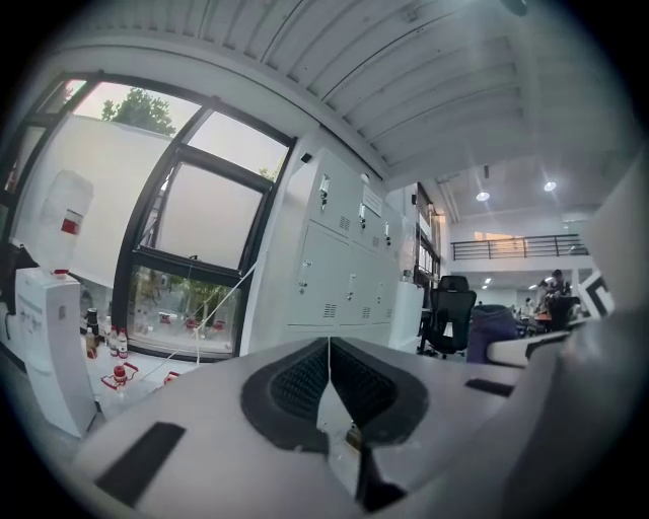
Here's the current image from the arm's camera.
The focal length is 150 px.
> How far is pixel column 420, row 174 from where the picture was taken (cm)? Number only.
154.3
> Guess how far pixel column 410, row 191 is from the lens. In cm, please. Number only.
258.0
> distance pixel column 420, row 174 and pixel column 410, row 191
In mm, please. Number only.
1174
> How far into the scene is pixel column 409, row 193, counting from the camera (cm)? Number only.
252.7
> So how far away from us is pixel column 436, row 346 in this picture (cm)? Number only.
139.3
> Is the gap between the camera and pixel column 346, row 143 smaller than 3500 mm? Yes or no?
Yes.
